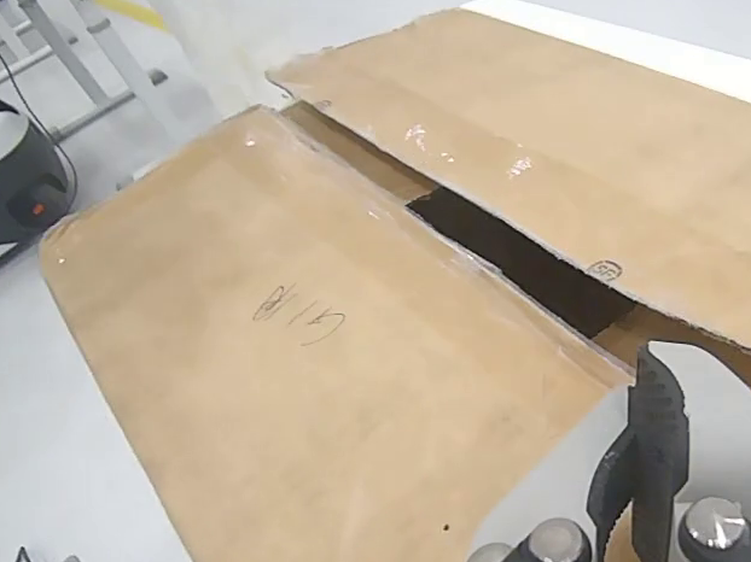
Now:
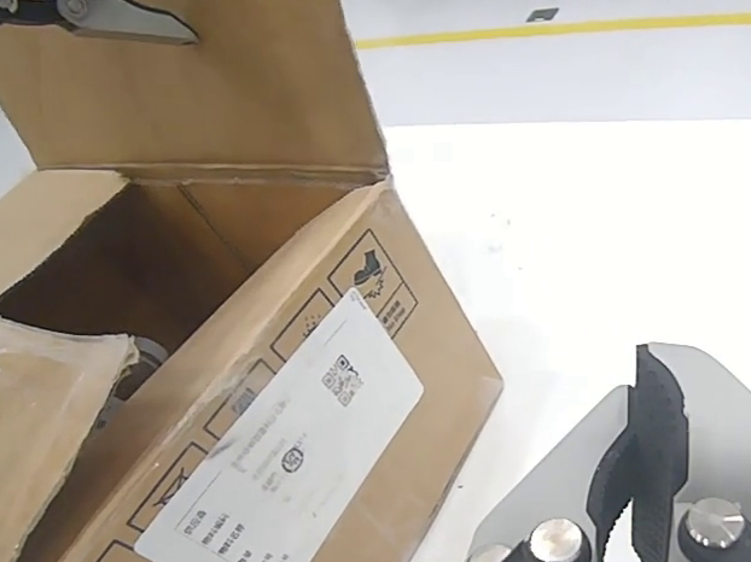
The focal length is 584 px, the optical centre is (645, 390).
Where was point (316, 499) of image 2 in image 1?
out of view
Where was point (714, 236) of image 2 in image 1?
out of view
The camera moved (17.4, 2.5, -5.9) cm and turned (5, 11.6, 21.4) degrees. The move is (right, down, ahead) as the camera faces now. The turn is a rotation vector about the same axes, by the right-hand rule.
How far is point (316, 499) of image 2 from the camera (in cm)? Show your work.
Same point in image 1: out of view, so can't triangulate
Estimated depth ≈ 25.3 cm
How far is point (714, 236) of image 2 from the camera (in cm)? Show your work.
Same point in image 1: out of view, so can't triangulate
Estimated depth ≈ 44.4 cm
